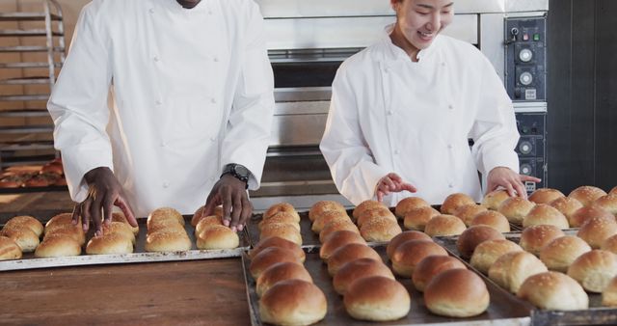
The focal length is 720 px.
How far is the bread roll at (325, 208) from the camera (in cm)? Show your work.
Edge pixels: (308, 214), (343, 205)
True size ~ 11.7 cm
Size in pixels = sqrt((343 - 308)**2 + (214 - 205)**2) = 36 px
Depth = focal length * true size / size in pixels = 720 * 11.7 / 36 = 234.0 cm
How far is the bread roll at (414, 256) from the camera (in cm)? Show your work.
Edge pixels: (393, 272), (439, 244)
True size ~ 12.6 cm
Size in pixels = sqrt((439 - 393)**2 + (272 - 244)**2) = 54 px
Depth = focal length * true size / size in pixels = 720 * 12.6 / 54 = 168.0 cm
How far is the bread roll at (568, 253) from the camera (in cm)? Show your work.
Edge pixels: (546, 266), (579, 237)
True size ~ 10.3 cm
Size in pixels = sqrt((579 - 546)**2 + (266 - 237)**2) = 44 px
Depth = focal length * true size / size in pixels = 720 * 10.3 / 44 = 168.5 cm
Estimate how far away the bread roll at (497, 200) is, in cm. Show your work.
Edge pixels: (486, 207), (504, 189)
True size ~ 8.5 cm
Size in pixels = sqrt((504 - 486)**2 + (207 - 189)**2) = 25 px
Depth = focal length * true size / size in pixels = 720 * 8.5 / 25 = 244.8 cm
